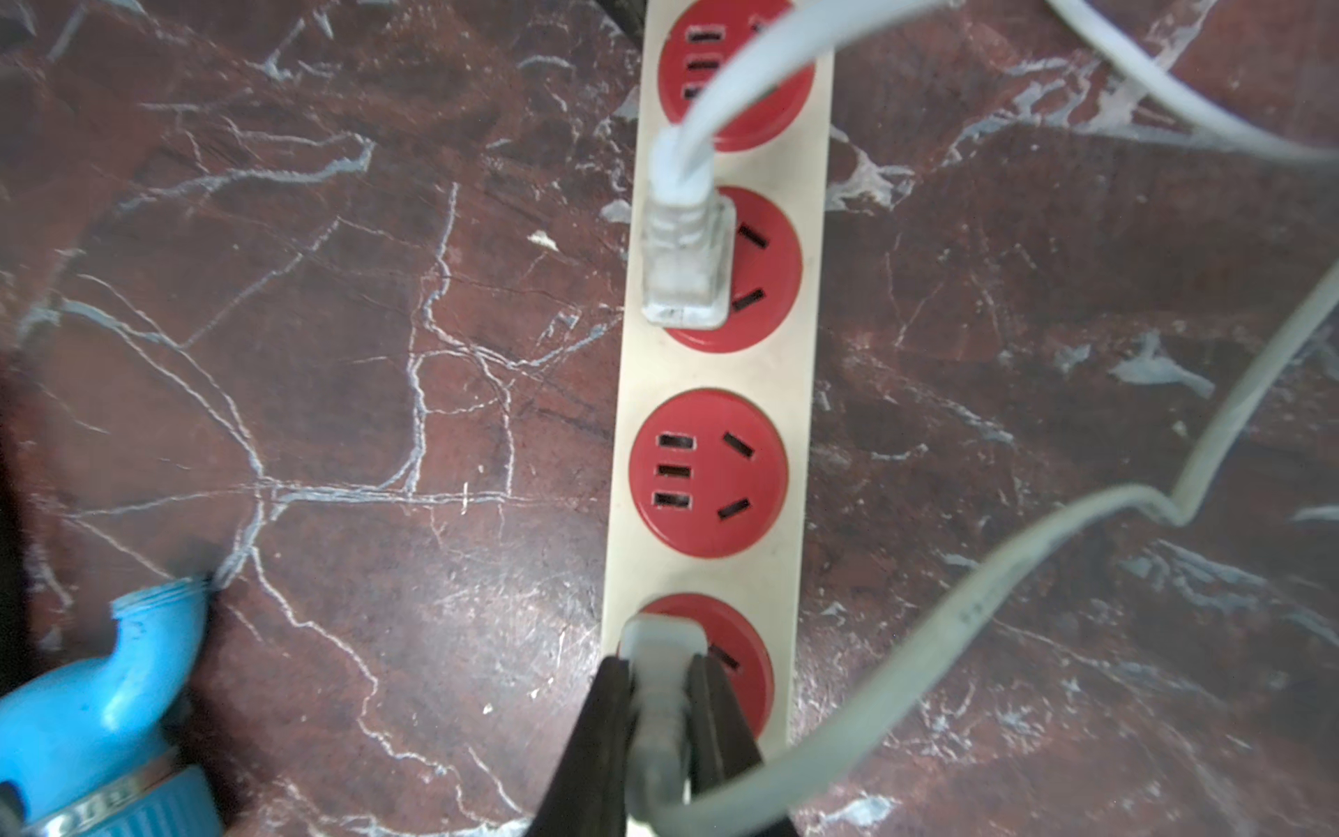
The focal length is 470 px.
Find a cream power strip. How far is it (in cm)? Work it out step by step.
Location: (713, 390)
Endpoints: (620, 368), (812, 381)
Apparent size = sqrt((812 - 620)^2 + (381 - 368)^2) = 192 px
Real size ≈ 4.6 cm
Distance = focal length * real size / apparent size = 470 * 4.6 / 192 = 11.3 cm
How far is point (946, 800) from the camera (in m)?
0.134
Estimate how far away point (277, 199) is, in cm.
15.6
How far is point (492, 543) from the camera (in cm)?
14.7
